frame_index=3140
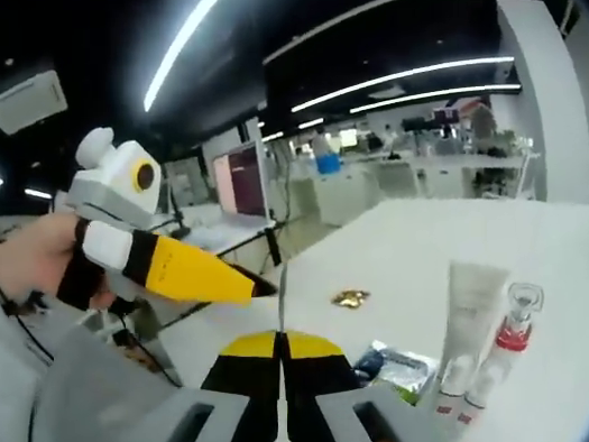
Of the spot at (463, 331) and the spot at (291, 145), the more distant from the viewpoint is the spot at (291, 145).
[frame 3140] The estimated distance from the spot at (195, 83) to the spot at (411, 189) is 177.9 centimetres.
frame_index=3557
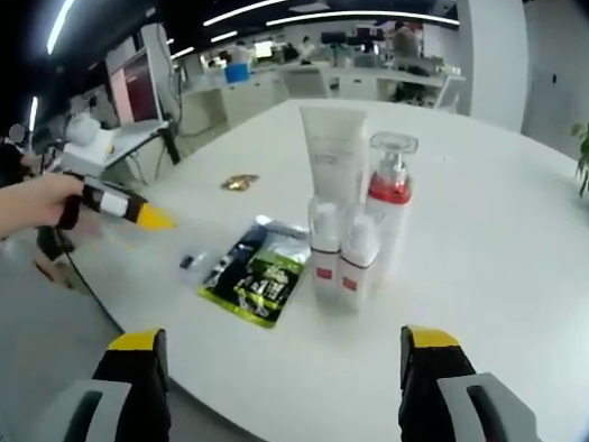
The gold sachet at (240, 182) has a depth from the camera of 48.9 centimetres.
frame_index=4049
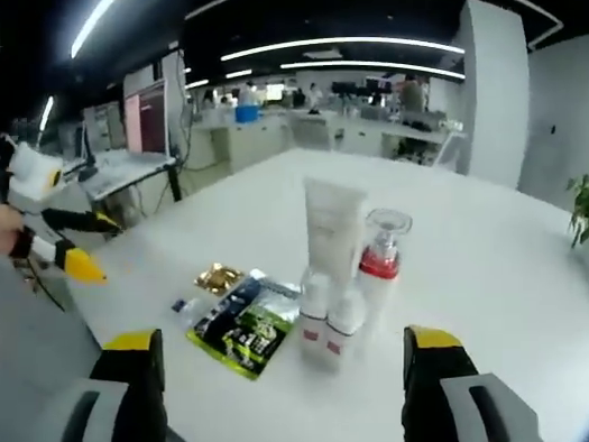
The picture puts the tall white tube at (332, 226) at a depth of 21.6 centimetres.
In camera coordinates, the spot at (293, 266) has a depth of 39.9 centimetres.
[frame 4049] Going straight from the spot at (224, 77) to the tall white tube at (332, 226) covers 536.2 centimetres.
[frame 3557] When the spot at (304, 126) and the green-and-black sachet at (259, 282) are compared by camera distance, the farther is the green-and-black sachet at (259, 282).
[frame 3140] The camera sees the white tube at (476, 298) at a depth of 15.7 centimetres.
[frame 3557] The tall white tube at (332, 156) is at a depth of 20.1 centimetres.
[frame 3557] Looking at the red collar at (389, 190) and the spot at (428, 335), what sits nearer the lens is the spot at (428, 335).
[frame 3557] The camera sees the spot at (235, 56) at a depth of 288.1 centimetres.
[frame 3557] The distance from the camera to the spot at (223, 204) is 43.3 centimetres.
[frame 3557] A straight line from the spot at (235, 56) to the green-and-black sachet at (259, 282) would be 374.1 centimetres long.
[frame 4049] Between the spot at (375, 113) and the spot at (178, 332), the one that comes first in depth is the spot at (178, 332).
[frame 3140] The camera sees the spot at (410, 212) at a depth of 91.1 centimetres.
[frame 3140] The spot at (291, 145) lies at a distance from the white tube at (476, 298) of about 522.3 centimetres.
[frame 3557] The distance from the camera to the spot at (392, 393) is 16.2 centimetres.
